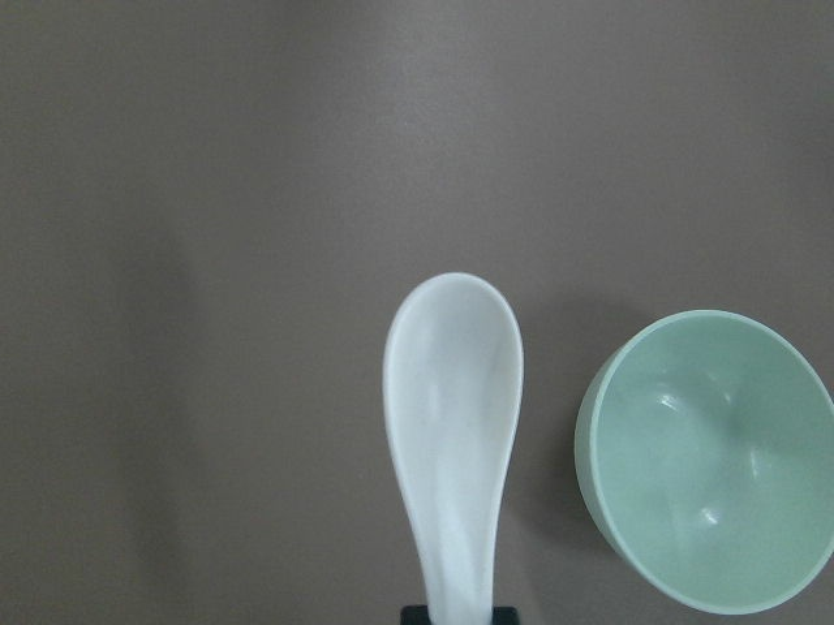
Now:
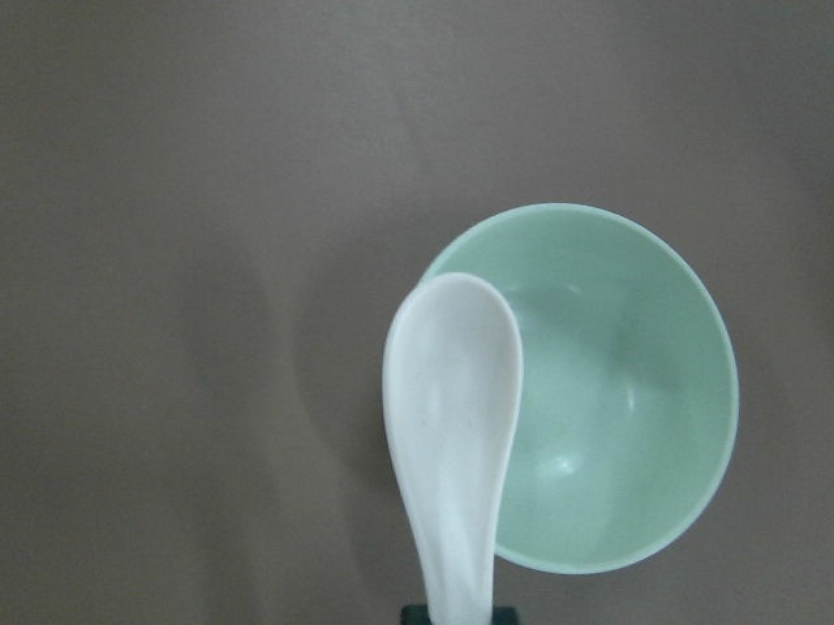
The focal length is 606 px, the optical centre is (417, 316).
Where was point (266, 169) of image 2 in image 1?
[444, 268]
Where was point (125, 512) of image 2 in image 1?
[352, 560]
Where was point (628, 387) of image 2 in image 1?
[751, 454]
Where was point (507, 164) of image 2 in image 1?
[636, 257]
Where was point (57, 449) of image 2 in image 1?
[297, 509]
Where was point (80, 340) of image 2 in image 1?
[308, 417]
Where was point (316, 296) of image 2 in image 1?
hidden
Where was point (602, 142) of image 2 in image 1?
[712, 235]
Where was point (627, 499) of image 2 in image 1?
[756, 548]
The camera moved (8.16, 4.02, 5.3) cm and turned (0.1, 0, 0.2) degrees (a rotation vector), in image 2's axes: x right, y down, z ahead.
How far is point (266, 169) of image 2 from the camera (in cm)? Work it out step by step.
In image 1: (444, 268)
Lens distortion: small
Without the rotation = (444, 268) rotated by (-0.1, 0, -0.2) degrees = (444, 269)
Parallax in x = 444 - 266 = 178 px
Pixels from centre = 444 - 417 = 27 px
Depth = (focal length × move right - pixels from centre × move ahead) / parallax = (606 × 8.16 - 27 × 5.3) / 178 = (4944.96 - 143.1) / 178 = 4801.86 / 178 = 27.0 cm
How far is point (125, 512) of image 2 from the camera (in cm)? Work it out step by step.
In image 1: (352, 560)
Lens distortion: small
Without the rotation = (352, 560) rotated by (-0.1, 0, -0.2) degrees = (353, 561)
Parallax in x = 353 - 125 = 228 px
Pixels from centre = 353 - 417 = -64 px
Depth = (focal length × move right - pixels from centre × move ahead) / parallax = (606 × 8.16 - (-64) × 5.3) / 228 = (4944.96 - (-339.2)) / 228 = 5284.16 / 228 = 23.2 cm
